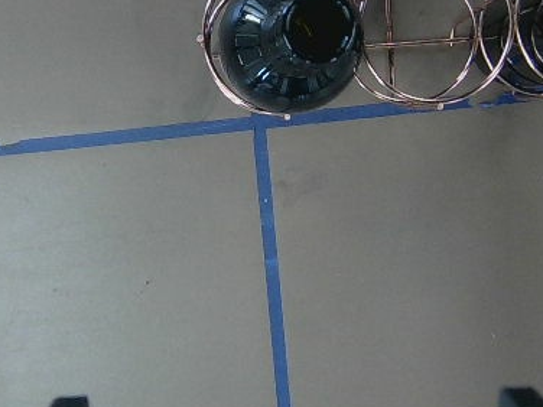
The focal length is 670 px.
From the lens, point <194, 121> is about 48 centimetres away.
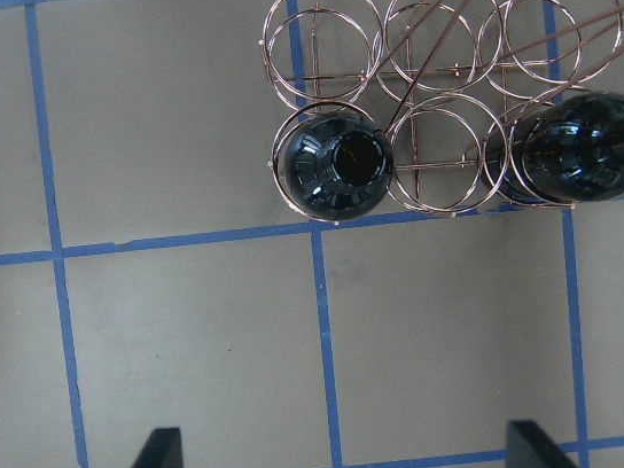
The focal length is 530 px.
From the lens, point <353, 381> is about 51 centimetres away.
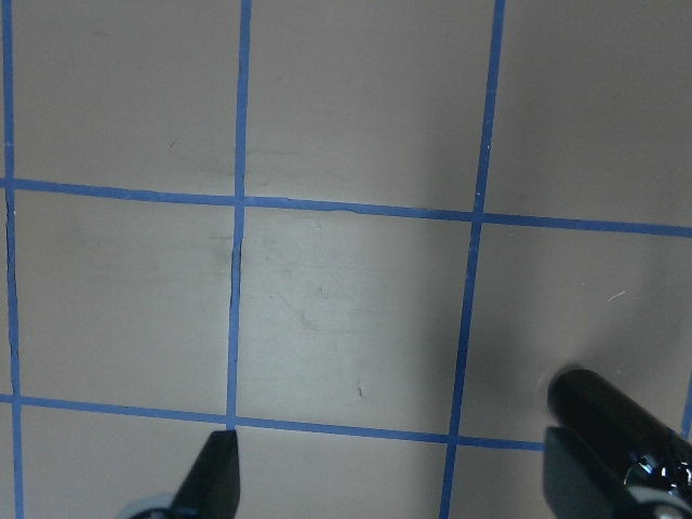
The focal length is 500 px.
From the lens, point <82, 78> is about 50 centimetres away.
